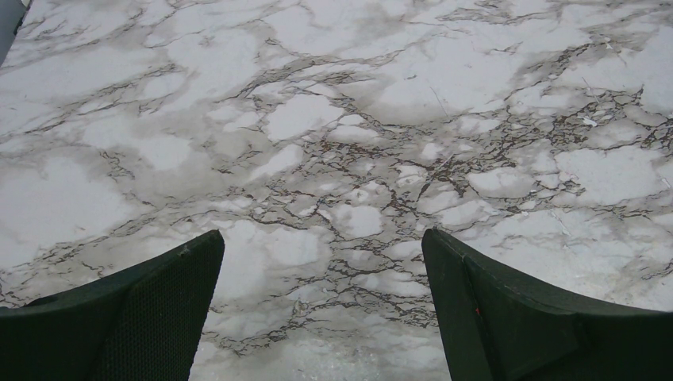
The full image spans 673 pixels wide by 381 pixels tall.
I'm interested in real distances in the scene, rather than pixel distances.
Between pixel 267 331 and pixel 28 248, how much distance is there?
0.551 ft

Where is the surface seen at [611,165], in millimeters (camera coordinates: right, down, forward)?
(173, -19, 216)

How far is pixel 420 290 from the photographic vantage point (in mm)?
186

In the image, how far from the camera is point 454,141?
234 millimetres

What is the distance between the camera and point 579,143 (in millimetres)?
226

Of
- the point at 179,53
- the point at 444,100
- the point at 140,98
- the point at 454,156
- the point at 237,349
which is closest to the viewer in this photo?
the point at 237,349

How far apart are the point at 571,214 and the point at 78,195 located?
0.32 m

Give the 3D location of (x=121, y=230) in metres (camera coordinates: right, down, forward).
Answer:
(-0.139, 0.023, 0.218)

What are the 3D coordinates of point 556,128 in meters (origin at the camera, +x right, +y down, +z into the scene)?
(0.149, -0.046, 0.233)

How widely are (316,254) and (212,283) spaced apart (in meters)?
0.07

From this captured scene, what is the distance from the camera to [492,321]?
0.09 metres

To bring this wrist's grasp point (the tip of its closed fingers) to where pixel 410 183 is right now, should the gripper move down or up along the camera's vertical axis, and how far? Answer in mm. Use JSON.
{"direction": "up", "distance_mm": 26}

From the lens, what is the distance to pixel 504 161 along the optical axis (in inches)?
8.80

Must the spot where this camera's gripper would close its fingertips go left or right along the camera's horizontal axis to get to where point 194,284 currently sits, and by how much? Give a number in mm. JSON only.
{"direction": "left", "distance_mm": 43}

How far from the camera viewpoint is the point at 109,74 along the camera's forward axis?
0.30m

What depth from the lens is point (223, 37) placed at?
31.0 centimetres

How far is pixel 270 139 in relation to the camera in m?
0.25

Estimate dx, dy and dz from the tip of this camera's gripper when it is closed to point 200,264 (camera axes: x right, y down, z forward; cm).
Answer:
(-4.3, 0.7, -2.5)

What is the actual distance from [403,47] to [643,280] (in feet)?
0.74

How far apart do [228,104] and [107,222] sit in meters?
0.12

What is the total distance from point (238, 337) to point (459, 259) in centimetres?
13.0

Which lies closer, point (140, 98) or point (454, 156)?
point (454, 156)

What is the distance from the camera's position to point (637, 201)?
0.20 m

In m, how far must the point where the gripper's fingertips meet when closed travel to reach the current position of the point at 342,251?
0.05

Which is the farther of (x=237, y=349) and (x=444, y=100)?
(x=444, y=100)

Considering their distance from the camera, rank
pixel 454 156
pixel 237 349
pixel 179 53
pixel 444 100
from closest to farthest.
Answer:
pixel 237 349, pixel 454 156, pixel 444 100, pixel 179 53

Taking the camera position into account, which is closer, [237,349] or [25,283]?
[237,349]
